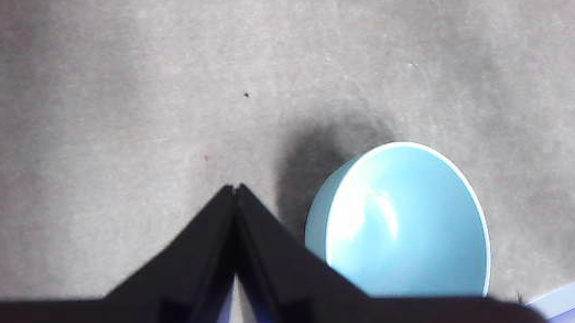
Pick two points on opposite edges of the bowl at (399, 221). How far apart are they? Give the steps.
Real size ≈ 11.3 cm
Edges: (307, 219), (484, 219)
Apparent size = 484 - 307 = 177 px
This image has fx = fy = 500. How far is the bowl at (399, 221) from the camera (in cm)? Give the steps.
Distance from the camera = focal length * real size / apparent size = 500 * 11.3 / 177 = 31.9 cm
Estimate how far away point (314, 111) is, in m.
0.344
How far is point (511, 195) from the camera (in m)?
0.408
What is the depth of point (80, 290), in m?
0.261
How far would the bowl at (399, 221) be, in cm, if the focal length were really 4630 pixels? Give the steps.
Distance from the camera = focal length * real size / apparent size = 4630 * 11.3 / 177 = 295.6 cm
